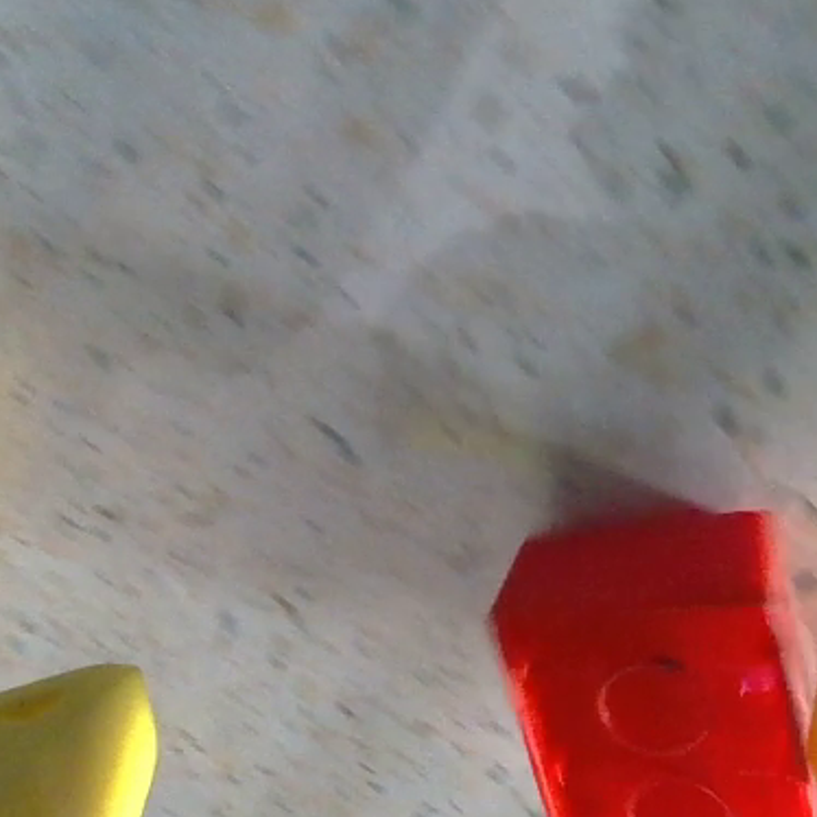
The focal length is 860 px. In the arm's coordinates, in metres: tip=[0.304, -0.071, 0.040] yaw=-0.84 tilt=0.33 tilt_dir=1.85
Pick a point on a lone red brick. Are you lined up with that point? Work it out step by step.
Lone red brick: pixel (671, 708)
Going straight down, the gripper lands at: (496, 668)
Offset right in the picture ≈ 0.020 m
Offset up in the picture ≈ -0.002 m
Picture right, in the arm's axes = (cos(yaw), sin(yaw)) = (cos(-0.84), sin(-0.84)) = (0.667, -0.745)
Picture up, in the arm's axes = (-sin(yaw), cos(yaw)) = (0.745, 0.667)
Move = offset right × picture right + offset up × picture up = 0.020 × (0.667, -0.745) + (-0.002) × (0.745, 0.667) = (0.012, -0.016) m
Goal = tip + move = (0.304, -0.071) + (0.012, -0.016) = (0.316, -0.087) m
Distance to move = √(0.012² + (-0.016)²) = 0.02000 m
Lined up (within 0.02 m)? 0.02000 ≥ 0.02, so no
